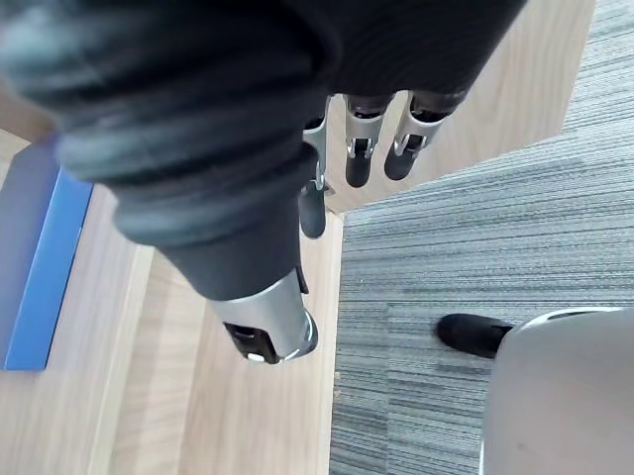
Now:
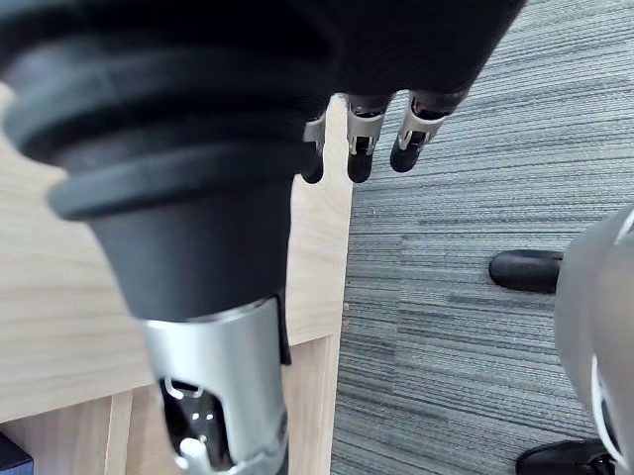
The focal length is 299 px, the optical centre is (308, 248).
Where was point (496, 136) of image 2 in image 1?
[467, 212]
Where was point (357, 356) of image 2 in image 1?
[349, 430]
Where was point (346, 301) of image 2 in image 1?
[337, 369]
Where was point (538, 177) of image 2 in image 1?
[509, 249]
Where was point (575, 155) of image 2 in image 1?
[541, 229]
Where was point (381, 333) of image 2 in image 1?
[373, 405]
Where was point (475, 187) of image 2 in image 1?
[452, 258]
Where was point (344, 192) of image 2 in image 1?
[332, 262]
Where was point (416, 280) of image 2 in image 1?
[404, 348]
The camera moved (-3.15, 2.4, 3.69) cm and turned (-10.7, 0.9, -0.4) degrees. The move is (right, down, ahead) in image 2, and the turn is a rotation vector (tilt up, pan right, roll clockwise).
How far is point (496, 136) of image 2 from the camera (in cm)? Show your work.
In image 1: (467, 212)
Lens distortion: small
With the camera's turn undone = (467, 212) rotated by (10.7, -0.9, 0.4) degrees = (468, 155)
Parallax in x = 468 - 496 = -28 px
Pixels from centre = 468 - 308 = 160 px
Depth = (focal length · move right - pixels from centre · move ahead) / parallax = (299 · (-3.15) - 160 · 3.69) / (-28) = (-941.85 - 590.4) / (-28) = -1532.25 / (-28) = 54.7 cm
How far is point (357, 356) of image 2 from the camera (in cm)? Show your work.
In image 1: (349, 430)
Lens distortion: small
With the camera's turn undone = (349, 430) rotated by (10.7, -0.9, 0.4) degrees = (340, 361)
Parallax in x = 340 - 357 = -17 px
Pixels from centre = 340 - 308 = 32 px
Depth = (focal length · move right - pixels from centre · move ahead) / parallax = (299 · (-3.15) - 32 · 3.69) / (-17) = (-941.85 - 118.08) / (-17) = -1059.93 / (-17) = 62.3 cm
